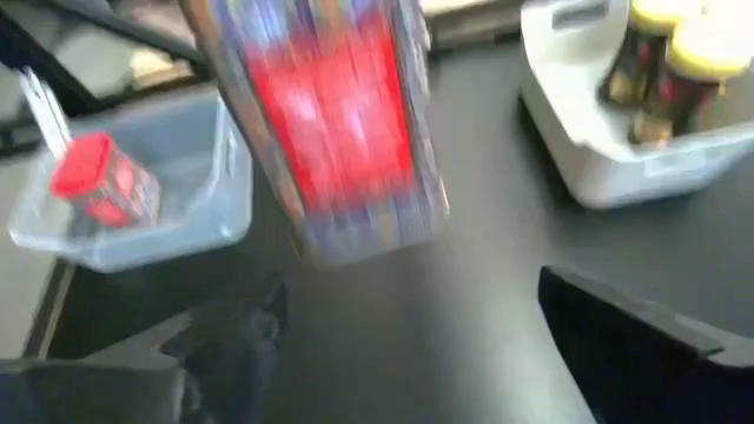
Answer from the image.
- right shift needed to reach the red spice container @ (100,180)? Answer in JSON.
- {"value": false}
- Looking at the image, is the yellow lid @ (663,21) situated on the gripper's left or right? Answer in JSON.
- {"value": "right"}
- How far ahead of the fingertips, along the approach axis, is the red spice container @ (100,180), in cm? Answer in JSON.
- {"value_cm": 25.1}
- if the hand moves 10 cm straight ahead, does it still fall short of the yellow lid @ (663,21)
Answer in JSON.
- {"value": true}
